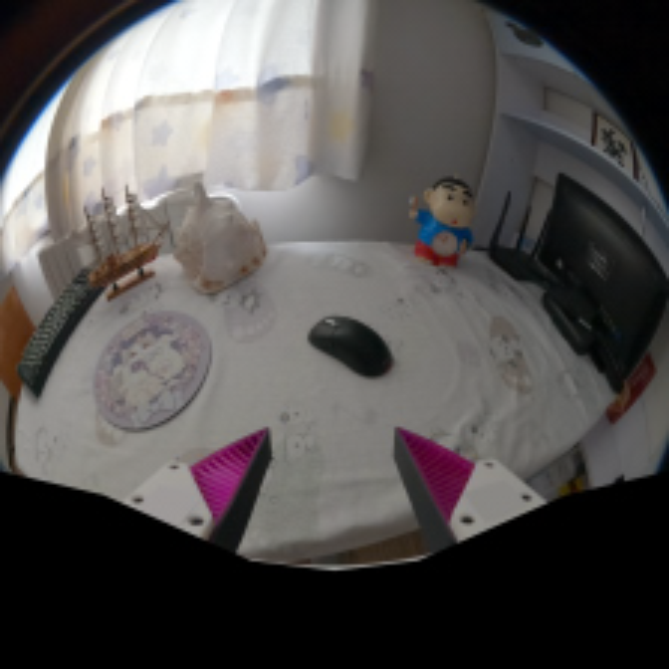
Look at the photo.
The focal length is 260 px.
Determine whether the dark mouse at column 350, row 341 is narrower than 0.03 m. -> no
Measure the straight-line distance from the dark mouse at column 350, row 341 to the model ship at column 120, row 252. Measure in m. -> Roughly 0.495 m.
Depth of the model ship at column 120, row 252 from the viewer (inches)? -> The depth is 14.8 in.
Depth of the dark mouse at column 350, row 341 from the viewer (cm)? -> I'd estimate 35.5 cm.
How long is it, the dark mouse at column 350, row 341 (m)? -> It comes to about 0.115 m.
